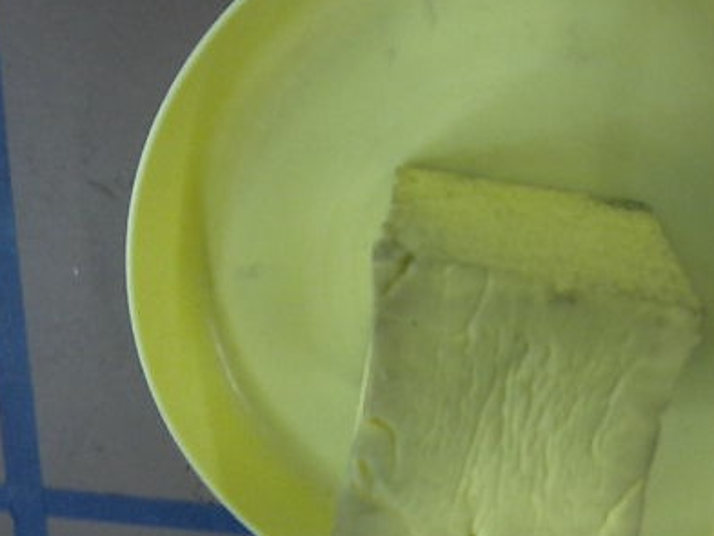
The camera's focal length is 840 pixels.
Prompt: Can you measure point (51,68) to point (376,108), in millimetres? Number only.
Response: 75

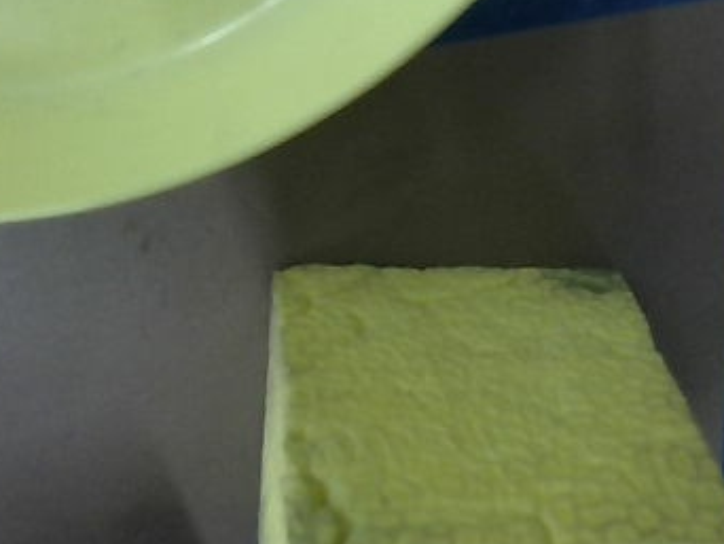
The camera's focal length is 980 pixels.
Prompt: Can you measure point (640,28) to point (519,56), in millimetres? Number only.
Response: 18

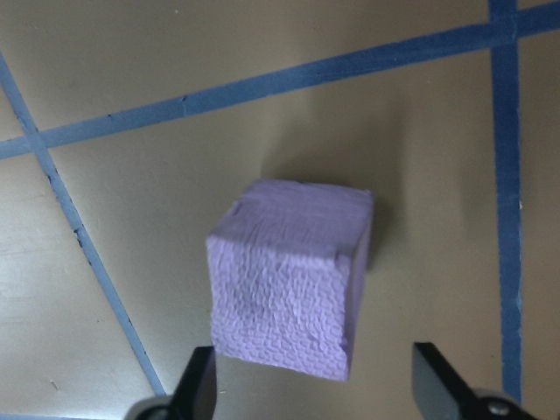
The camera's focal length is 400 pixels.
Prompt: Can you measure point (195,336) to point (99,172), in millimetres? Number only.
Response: 121

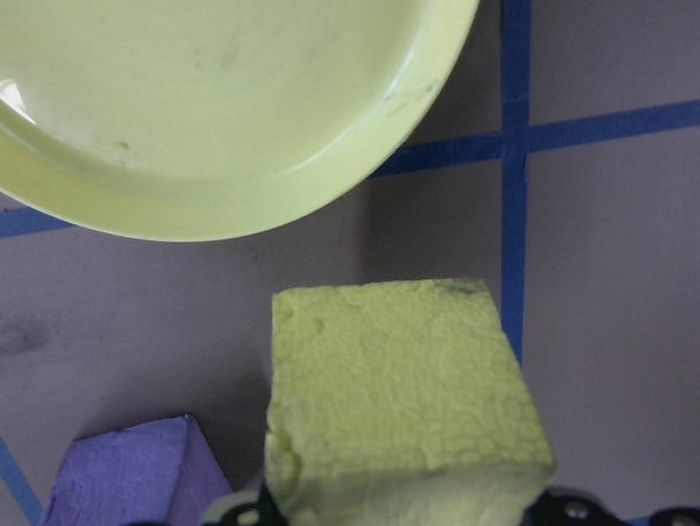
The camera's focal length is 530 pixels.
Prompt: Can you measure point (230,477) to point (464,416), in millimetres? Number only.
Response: 182

